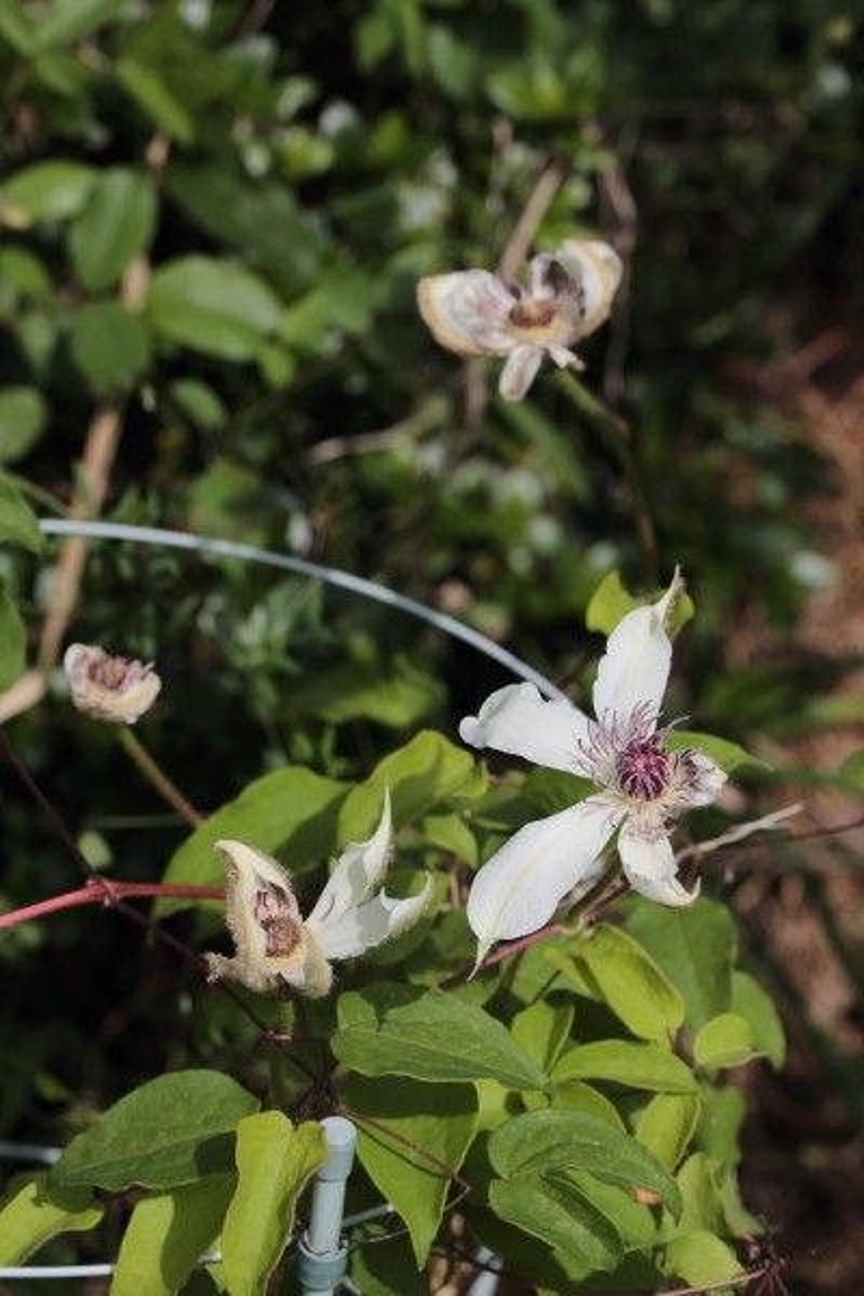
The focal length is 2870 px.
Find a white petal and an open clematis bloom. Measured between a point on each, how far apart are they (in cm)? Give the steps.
White petal: pixel (538, 871), depth ≈ 76.8 cm
Open clematis bloom: pixel (612, 772), depth ≈ 79.0 cm
Offset across the image ≈ 3.3 cm
Depth offset = 79.0 − 76.8 = 2.2 cm
Distance = √(offset across the image² + depth offset²) = √(3.3² + 2.2²) = 4.0 cm
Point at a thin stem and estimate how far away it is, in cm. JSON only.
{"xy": [625, 461], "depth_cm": 100.2}
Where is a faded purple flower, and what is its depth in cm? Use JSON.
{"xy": [523, 309], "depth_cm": 91.2}
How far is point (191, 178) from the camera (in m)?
1.30
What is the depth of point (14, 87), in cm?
126.1
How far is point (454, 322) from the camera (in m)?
0.92
